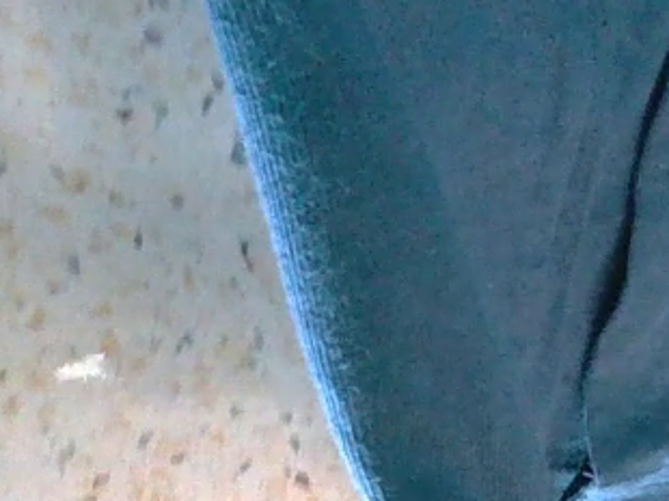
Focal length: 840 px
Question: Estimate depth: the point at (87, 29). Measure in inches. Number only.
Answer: 4.4

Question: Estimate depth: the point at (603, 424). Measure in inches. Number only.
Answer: 6.6

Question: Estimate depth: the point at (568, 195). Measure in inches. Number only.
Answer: 6.0

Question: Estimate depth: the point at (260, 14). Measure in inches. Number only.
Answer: 4.0

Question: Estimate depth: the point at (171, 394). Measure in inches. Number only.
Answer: 5.1

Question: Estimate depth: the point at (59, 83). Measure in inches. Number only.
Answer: 4.4

